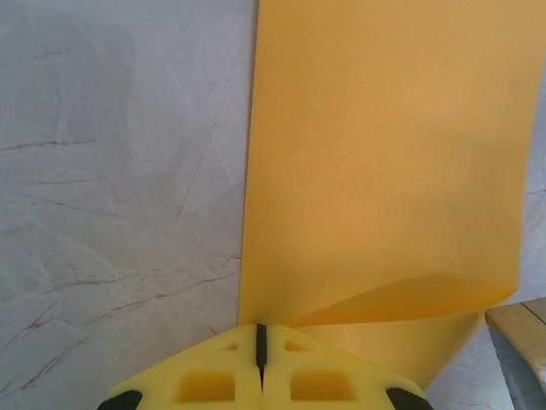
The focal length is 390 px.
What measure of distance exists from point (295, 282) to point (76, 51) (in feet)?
0.218

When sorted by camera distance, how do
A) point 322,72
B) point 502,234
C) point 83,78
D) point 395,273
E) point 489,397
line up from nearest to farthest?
point 83,78 → point 322,72 → point 395,273 → point 502,234 → point 489,397

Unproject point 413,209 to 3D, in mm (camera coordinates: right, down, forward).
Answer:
(39, 1, 109)

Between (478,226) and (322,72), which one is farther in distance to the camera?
(478,226)

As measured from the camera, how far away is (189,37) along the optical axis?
0.068m

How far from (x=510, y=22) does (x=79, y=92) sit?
11.5 centimetres

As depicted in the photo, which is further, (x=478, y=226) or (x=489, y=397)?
(x=489, y=397)

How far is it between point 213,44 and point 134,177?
1.11 inches

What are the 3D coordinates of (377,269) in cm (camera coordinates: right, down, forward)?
(2.9, 1.8, 10.8)

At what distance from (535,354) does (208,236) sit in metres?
0.080

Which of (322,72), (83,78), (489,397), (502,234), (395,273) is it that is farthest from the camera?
(489,397)

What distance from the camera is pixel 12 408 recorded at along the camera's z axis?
69 mm

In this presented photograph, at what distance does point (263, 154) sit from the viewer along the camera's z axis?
82 millimetres

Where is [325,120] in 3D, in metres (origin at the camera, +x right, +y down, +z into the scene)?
(0.012, -0.019, 0.087)

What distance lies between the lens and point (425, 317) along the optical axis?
4.92 inches

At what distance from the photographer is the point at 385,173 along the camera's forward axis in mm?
101

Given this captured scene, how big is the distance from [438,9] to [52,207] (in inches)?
3.83

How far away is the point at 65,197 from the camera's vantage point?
0.065 meters

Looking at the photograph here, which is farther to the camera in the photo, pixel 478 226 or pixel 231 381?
pixel 478 226

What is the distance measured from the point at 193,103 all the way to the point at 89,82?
1.8 cm

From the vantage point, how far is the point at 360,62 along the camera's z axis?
88 millimetres

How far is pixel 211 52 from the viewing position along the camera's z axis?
71mm

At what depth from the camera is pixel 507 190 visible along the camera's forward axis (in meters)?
0.131
